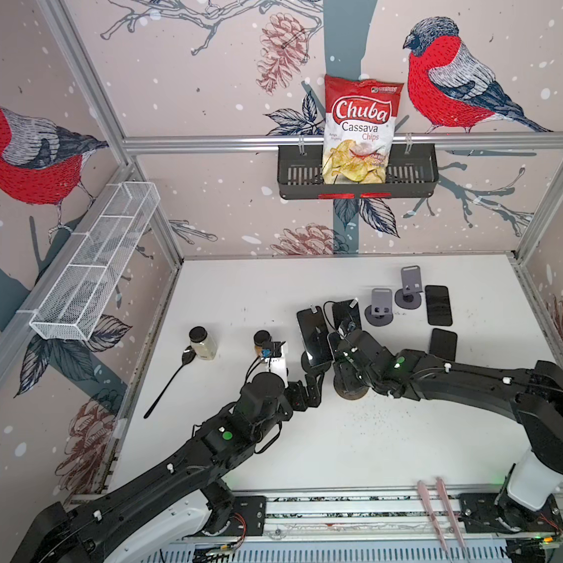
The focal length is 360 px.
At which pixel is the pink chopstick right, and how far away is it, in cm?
(441, 487), 79.5 cm
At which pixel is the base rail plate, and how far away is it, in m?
(455, 525), 0.715 m
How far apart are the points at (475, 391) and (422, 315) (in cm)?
56.4
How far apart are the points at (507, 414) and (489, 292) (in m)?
0.707
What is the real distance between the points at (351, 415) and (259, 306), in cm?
43.1
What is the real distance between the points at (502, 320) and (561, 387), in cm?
61.2
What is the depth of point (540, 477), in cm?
55.4
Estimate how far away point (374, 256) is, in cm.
127.9
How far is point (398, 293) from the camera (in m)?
1.129
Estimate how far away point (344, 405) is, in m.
0.903
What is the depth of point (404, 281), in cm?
106.2
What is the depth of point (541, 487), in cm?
57.2
